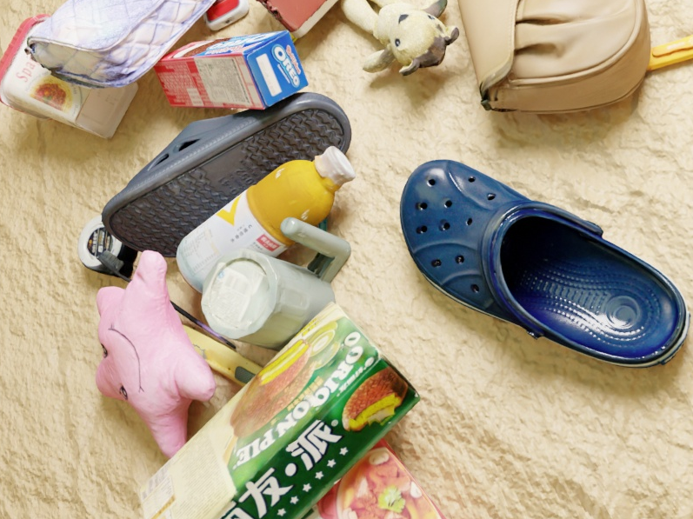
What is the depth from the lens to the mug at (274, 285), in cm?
71.6
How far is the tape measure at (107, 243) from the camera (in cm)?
87.7
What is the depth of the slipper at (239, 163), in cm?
79.7
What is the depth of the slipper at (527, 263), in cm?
62.4
